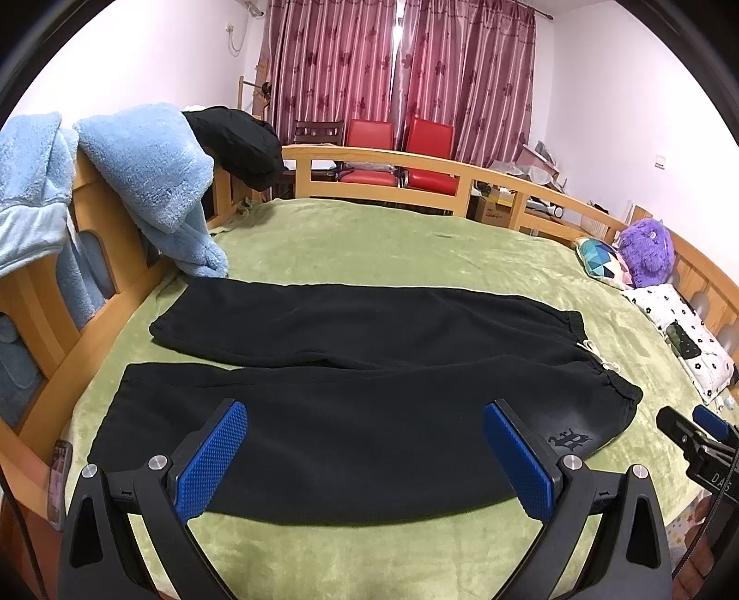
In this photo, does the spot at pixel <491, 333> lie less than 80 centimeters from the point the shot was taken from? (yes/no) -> yes
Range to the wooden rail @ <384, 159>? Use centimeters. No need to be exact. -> approximately 98 centimeters
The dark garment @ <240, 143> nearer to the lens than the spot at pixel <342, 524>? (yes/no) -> no
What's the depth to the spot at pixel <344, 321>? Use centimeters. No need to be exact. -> approximately 52 centimeters
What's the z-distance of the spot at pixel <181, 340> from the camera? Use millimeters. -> approximately 424 millimeters
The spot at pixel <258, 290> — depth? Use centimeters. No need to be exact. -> approximately 57 centimeters
